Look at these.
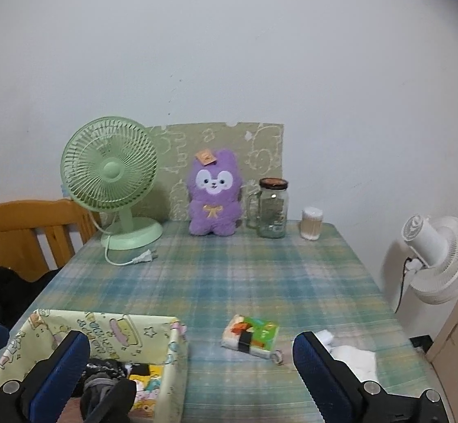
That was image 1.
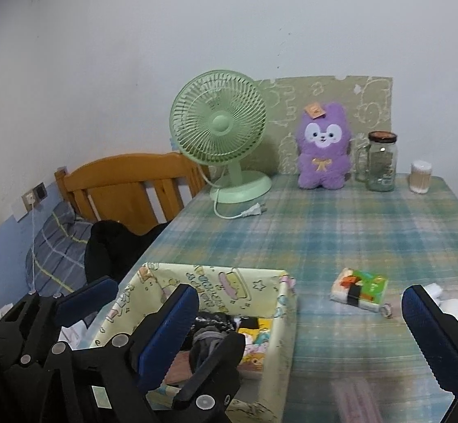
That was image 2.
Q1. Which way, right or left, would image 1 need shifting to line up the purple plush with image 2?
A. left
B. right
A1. B.

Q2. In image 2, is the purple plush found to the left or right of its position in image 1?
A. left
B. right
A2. B.

